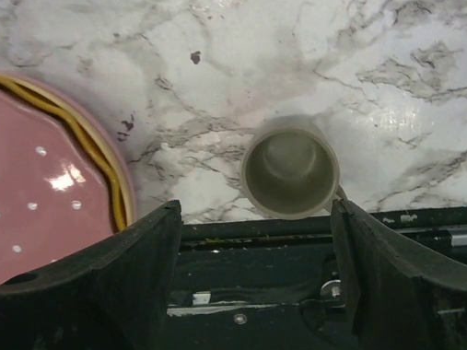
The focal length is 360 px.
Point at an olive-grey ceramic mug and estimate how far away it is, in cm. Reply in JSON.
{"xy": [289, 164], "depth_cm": 29.1}
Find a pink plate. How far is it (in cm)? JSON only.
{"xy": [41, 194], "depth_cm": 26.2}
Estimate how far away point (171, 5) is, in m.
0.259
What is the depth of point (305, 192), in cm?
27.5
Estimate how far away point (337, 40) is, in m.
0.262
